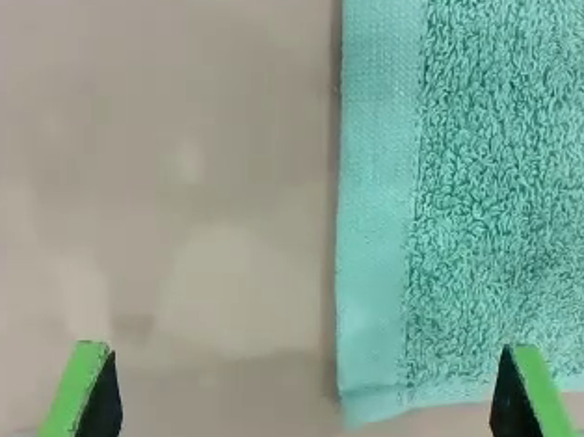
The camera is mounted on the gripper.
From the lens, point (144, 114) is about 14.0 cm away.
From the lens, point (432, 337) is about 16.5 cm away.
From the lens, point (322, 363) is about 16.6 cm away.
From the lens, point (101, 157) is about 14.2 cm away.
From the lens, point (138, 389) is about 16.4 cm away.
From the lens, point (203, 272) is about 15.4 cm away.
Straight-line distance, point (322, 363) to point (138, 389): 4.7 cm.
